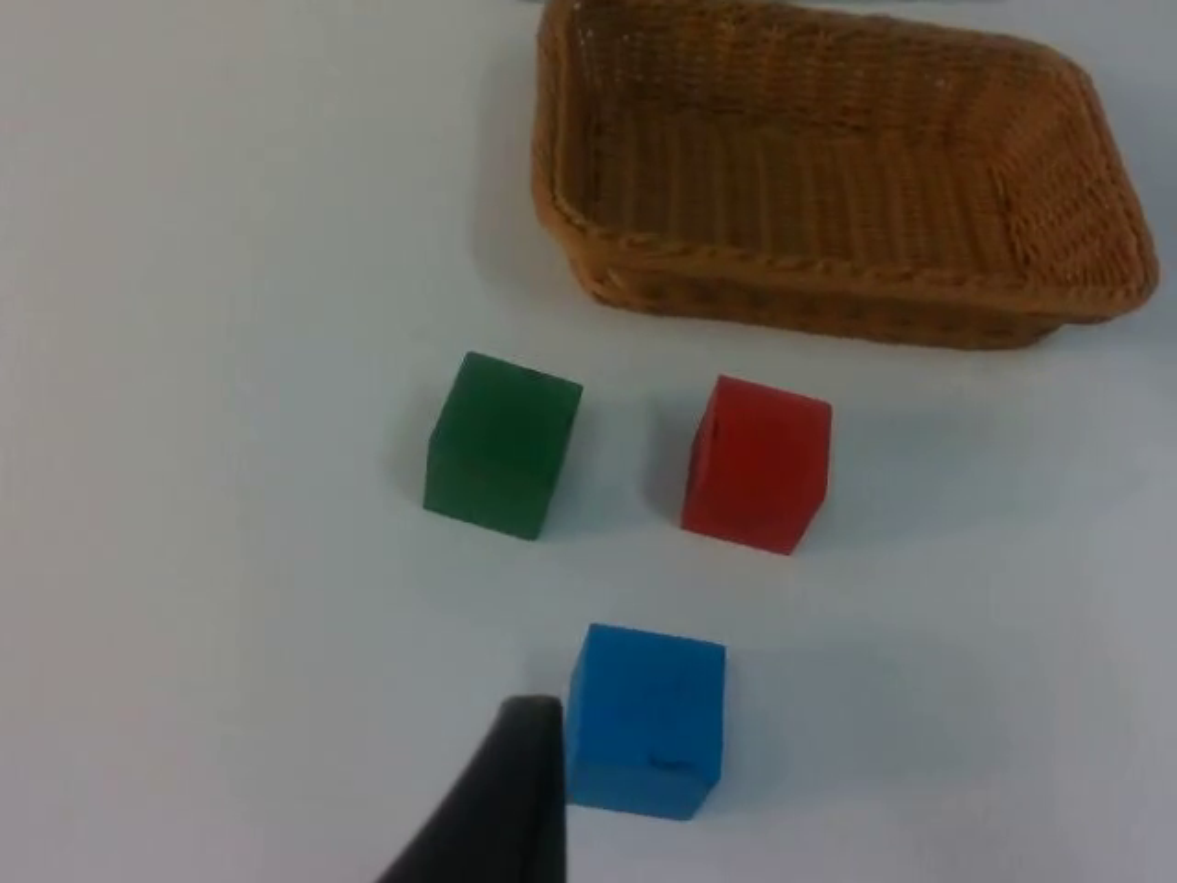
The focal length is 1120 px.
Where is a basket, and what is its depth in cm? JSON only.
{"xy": [607, 249], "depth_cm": 47.9}
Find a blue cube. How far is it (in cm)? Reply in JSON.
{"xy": [644, 720], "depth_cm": 37.9}
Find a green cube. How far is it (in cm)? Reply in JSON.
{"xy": [501, 444], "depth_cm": 43.2}
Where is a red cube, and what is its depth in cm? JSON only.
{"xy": [754, 462], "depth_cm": 44.7}
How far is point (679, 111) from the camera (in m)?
0.617
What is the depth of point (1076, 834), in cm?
43.5
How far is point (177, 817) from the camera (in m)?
0.385
